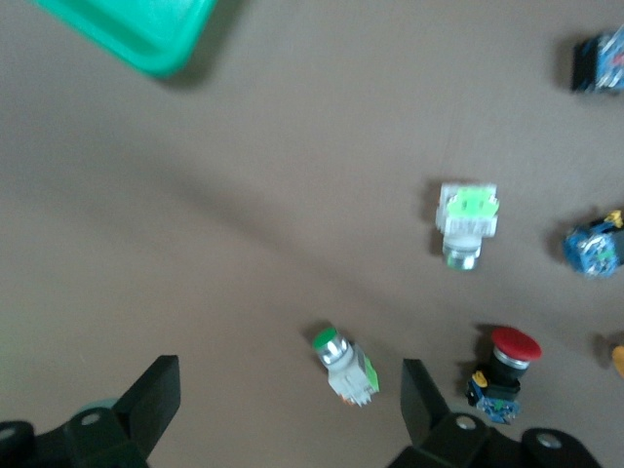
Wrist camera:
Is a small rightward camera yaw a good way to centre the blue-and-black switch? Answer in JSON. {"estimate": "yes"}
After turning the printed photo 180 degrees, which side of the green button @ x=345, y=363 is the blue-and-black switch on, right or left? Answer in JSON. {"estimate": "left"}
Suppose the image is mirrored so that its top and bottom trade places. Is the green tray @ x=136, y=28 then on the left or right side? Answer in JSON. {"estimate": "left"}
